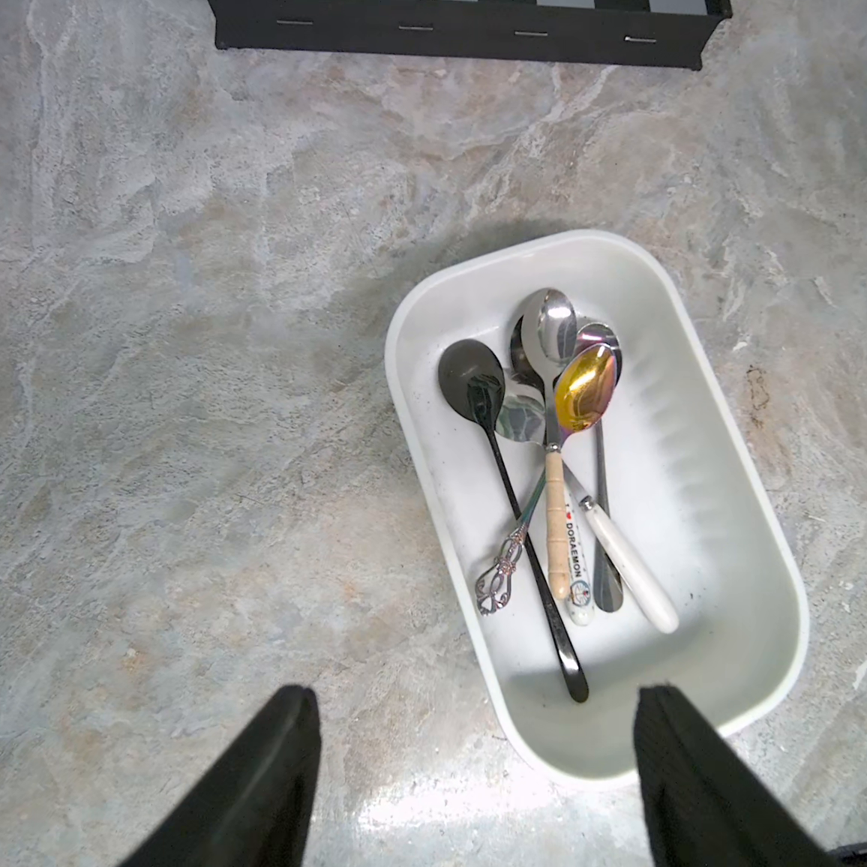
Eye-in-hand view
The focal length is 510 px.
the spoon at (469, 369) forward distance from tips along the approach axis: 0.227 m
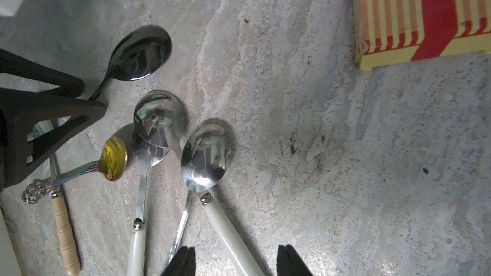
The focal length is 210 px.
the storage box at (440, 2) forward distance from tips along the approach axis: 0.052 m
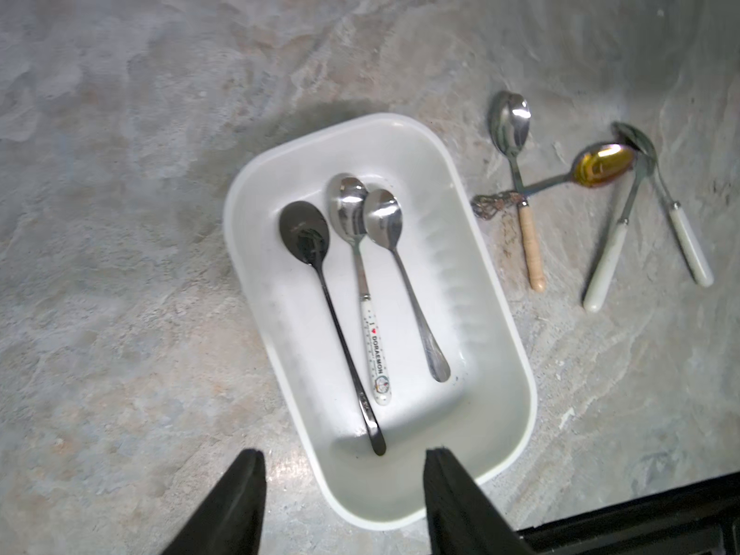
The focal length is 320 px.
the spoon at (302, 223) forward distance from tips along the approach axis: 0.189 m
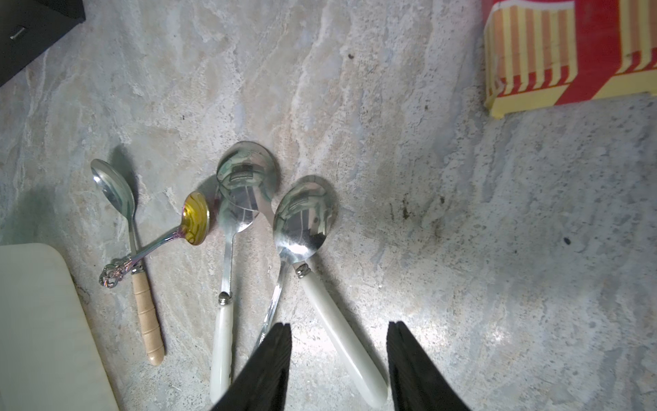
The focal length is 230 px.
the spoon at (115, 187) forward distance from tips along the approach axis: 0.114 m
